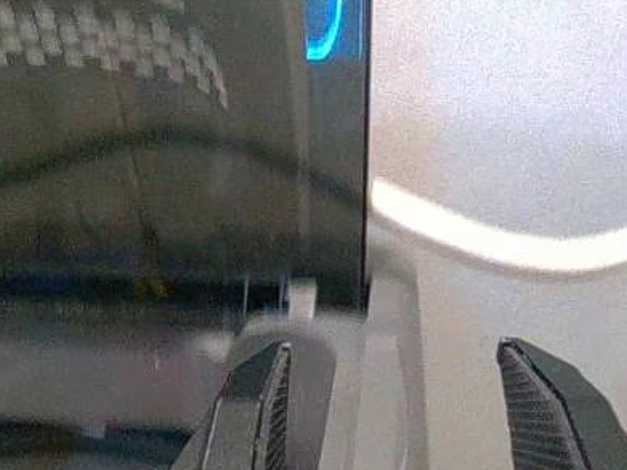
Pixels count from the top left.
Quick one: depth of the surface at (271, 430)?
0.086 m
how far the surface at (313, 117) from the surface at (465, 121)
0.147 m
How far into the scene is the surface at (313, 117), counting from the camera?
0.350 m
